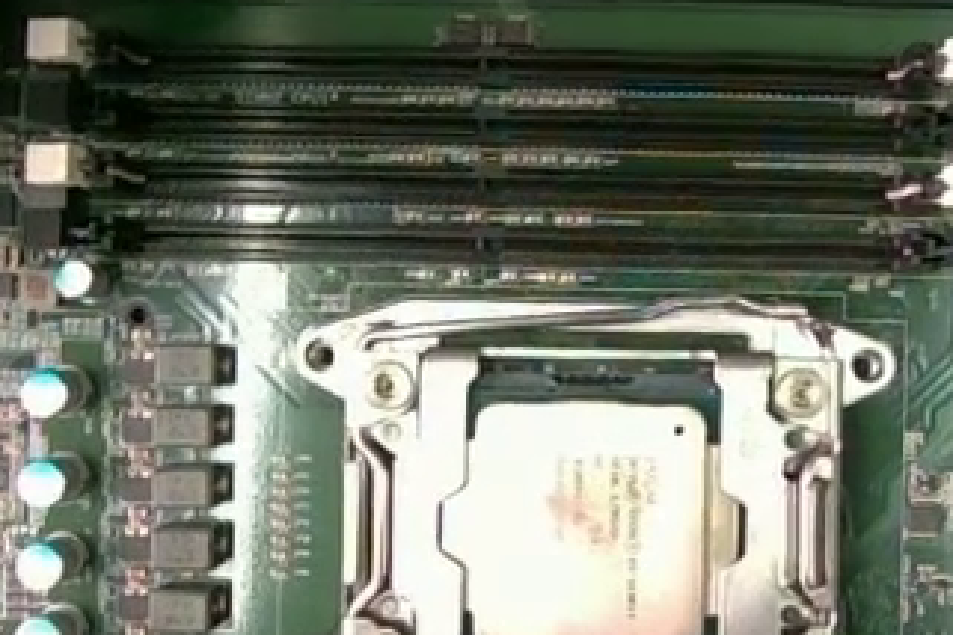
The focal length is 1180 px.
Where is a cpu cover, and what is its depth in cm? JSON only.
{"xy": [399, 508], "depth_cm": 19.7}
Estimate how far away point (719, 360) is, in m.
0.198
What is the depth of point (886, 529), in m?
0.203
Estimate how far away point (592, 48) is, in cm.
20.3
